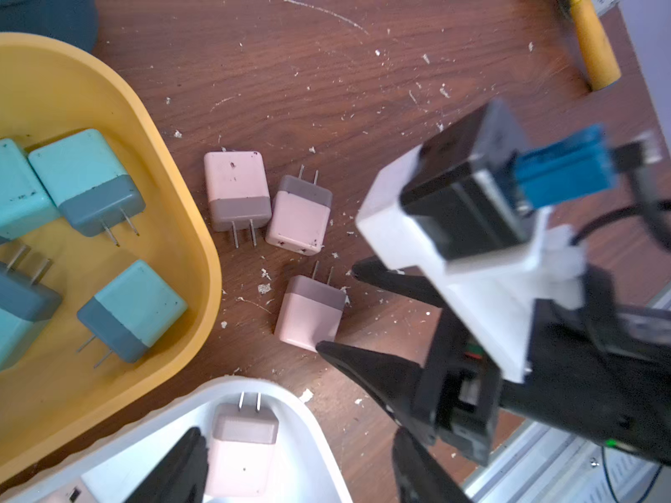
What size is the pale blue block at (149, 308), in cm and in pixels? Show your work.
Physical size ≈ 3.9 cm
Edges: (117, 277), (168, 327)
Size in the image = √((168 - 117)² + (327 - 277)²) = 71 px
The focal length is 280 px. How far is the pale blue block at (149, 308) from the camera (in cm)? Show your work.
Distance = focal length × physical size / size in the image = 280 × 3.9 / 71 = 15.4 cm
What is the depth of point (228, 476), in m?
0.17
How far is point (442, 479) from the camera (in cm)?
6.9
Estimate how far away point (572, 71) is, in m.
0.36
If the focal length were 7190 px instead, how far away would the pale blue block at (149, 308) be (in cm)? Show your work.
Distance = focal length × physical size / size in the image = 7190 × 3.9 / 71 = 394.9 cm
